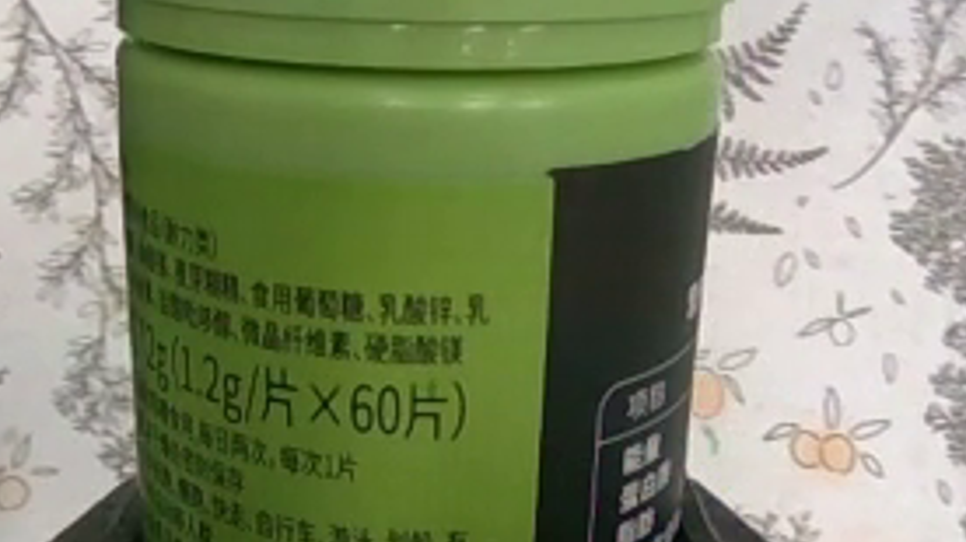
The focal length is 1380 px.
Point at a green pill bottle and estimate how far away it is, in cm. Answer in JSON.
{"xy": [421, 5], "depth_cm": 8.9}
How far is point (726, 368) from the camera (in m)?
0.335
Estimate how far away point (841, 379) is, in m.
0.340
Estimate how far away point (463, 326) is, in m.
0.097
